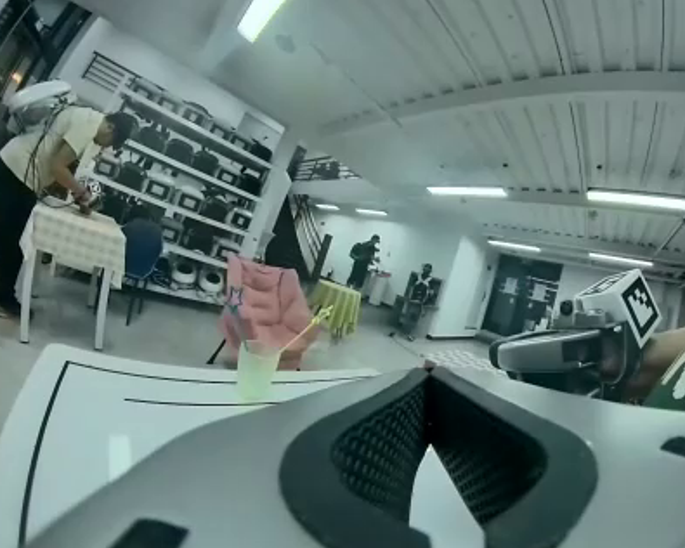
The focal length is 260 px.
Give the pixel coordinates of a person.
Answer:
[39,186]

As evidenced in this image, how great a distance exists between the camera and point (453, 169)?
11.387 feet

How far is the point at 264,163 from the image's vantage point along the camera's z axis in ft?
10.225

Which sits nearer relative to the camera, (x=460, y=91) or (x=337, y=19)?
(x=337, y=19)

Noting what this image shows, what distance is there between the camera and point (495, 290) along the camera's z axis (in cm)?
482.4

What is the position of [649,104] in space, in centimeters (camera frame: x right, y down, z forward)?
(220.6, -127.8, 83.4)

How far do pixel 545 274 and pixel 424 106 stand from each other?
13.456 feet

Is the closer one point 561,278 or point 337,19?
point 337,19

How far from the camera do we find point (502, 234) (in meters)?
4.582

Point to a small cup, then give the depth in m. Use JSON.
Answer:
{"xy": [259, 371], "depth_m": 0.505}

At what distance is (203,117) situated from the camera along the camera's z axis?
2635mm

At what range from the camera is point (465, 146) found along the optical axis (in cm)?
277.9

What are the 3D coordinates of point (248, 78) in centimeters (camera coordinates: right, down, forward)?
(-136.5, -244.5, 296.6)

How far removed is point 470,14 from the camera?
1.127 meters

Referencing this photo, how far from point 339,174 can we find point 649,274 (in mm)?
6939

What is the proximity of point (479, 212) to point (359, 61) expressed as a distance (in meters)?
3.646

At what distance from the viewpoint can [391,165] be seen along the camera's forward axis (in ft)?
14.033

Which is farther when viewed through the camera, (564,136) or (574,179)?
(574,179)

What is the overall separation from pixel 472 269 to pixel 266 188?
3996mm
